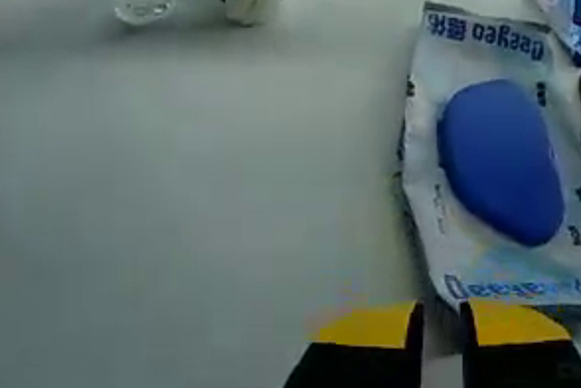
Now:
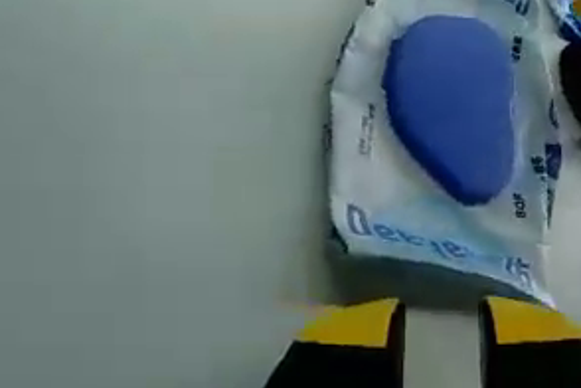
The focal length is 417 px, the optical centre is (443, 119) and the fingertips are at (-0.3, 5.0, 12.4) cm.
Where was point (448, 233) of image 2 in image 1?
[525, 275]
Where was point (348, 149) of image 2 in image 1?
[431, 230]
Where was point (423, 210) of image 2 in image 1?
[500, 262]
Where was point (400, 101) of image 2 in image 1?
[459, 175]
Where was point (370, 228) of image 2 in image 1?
[466, 290]
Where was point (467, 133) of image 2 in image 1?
[520, 186]
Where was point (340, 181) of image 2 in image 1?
[432, 258]
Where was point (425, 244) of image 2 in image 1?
[510, 290]
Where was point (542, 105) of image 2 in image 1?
[574, 139]
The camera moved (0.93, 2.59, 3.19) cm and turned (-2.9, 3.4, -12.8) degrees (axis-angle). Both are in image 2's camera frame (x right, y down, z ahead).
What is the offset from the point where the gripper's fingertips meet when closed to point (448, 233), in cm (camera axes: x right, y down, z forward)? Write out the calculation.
Same point in image 1: (525, 275)
Lens distortion: too large to triangulate
Depth ≈ 16.3 cm
Right of the camera = (x - centre x) * depth / focal length = (448 - 443) * 16.3 / 417 = 0.2 cm
Down from the camera = (y - centre y) * depth / focal length = (233 - 119) * 16.3 / 417 = 4.5 cm
Offset = (right, down, depth) - fingertips = (0.2, 4.5, 16.3) - (-0.3, 5.0, 12.4) = (0.5, -0.5, 3.9) cm
Would closing now pinch that exact spot? no
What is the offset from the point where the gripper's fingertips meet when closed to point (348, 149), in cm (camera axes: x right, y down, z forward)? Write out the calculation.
Same point in image 1: (431, 230)
Lens distortion: small
Corrected for the turn = (431, 230) rotated by (2.9, -3.4, 12.8) degrees = (385, 200)
Disparity in y = 200 - 149 = 51 px
Pixels from centre = 200 - 119 = 81 px
Depth = (focal length * move down - pixels from centre * move ahead) / disparity = (417 * 2.59 - 81 * 3.19) / 51 = (1080.03 - 258.39) / 51 = 821.64 / 51 = 16.1 cm
Right of the camera = (x - centre x) * depth / focal length = (348 - 443) * 16.1 / 417 = -3.7 cm
Down from the camera = (y - centre y) * depth / focal length = (149 - 119) * 16.1 / 417 = 1.2 cm
Offset = (right, down, depth) - fingertips = (-3.7, 1.2, 16.1) - (-0.3, 5.0, 12.4) = (-3.4, -3.8, 3.7) cm
Would closing now pinch that exact spot? no
